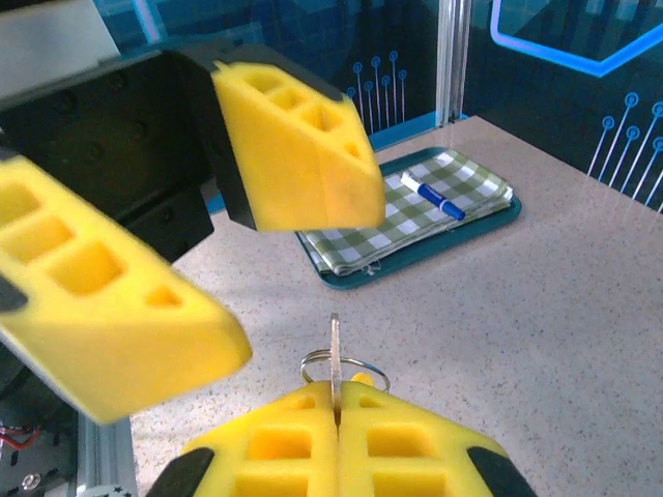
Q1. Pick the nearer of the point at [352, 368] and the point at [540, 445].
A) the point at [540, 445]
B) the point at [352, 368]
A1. A) the point at [540, 445]

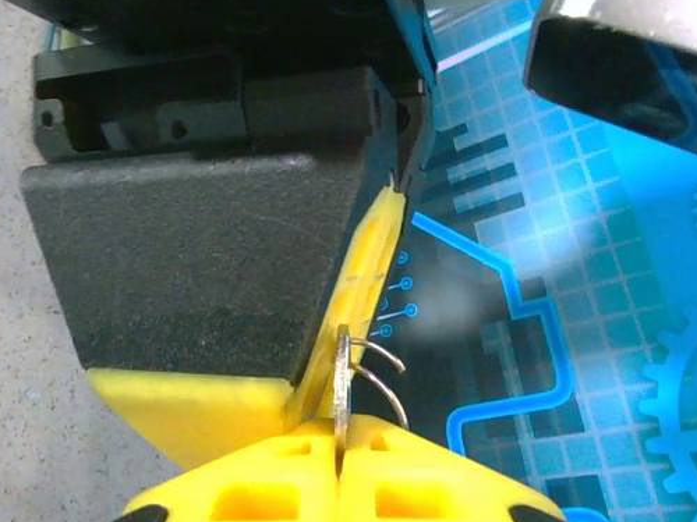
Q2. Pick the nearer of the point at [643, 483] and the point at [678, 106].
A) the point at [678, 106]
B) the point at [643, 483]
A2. A) the point at [678, 106]

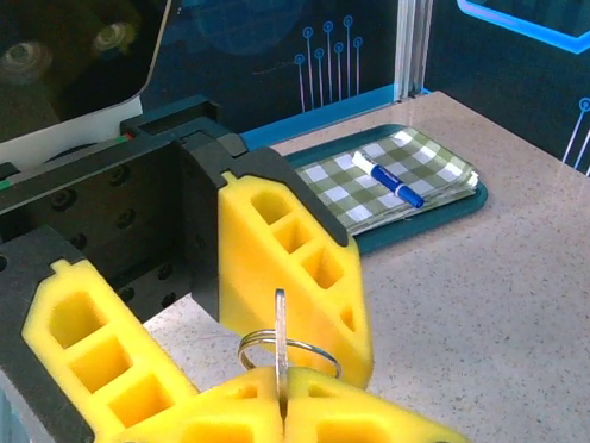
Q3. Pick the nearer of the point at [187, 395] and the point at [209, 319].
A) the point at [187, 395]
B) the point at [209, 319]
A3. A) the point at [187, 395]

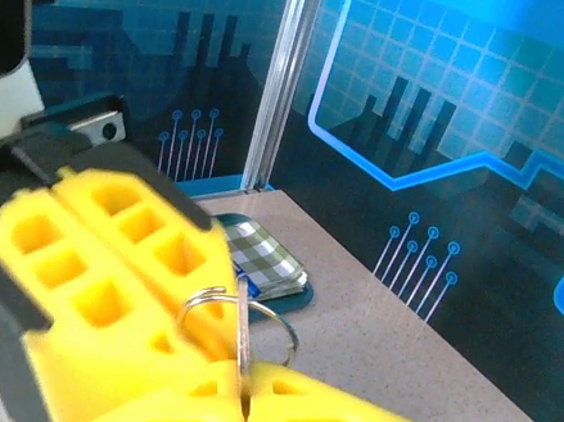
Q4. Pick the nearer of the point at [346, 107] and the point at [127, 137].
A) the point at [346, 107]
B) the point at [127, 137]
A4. B) the point at [127, 137]

